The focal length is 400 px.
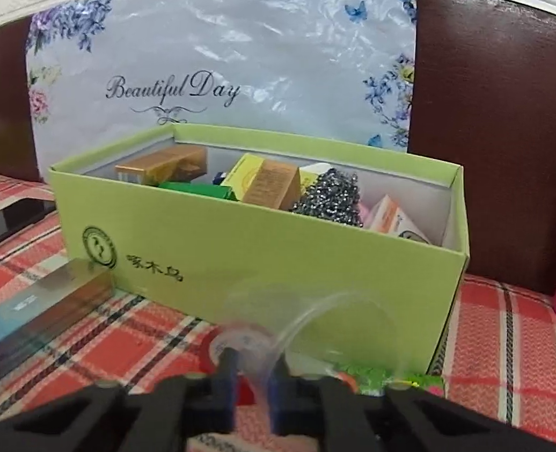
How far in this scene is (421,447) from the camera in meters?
0.06

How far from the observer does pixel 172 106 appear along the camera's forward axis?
0.39m

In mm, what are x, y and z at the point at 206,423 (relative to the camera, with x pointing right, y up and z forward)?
(-17, -47, 86)

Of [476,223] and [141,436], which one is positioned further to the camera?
[476,223]

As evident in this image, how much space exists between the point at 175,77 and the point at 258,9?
11.1 centimetres

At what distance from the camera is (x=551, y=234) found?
291 mm

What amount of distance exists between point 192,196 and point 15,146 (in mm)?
479

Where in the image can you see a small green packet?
[399, 381]

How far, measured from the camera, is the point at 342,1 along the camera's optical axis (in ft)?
0.97

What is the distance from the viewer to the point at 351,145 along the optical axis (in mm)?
322

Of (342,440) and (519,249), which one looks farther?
(519,249)

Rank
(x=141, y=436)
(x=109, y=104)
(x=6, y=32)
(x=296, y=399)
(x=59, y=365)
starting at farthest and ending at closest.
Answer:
(x=6, y=32), (x=109, y=104), (x=59, y=365), (x=296, y=399), (x=141, y=436)

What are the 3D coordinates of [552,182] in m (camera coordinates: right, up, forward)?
(0.232, 0.042, 0.278)

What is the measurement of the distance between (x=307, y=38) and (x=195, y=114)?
135mm

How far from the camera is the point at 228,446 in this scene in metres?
0.17

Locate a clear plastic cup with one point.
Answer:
(302, 327)

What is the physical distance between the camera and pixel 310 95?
0.33m

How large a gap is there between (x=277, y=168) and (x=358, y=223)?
0.07 m

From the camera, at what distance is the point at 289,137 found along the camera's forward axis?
341mm

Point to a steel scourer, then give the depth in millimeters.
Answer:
(329, 198), 230 millimeters
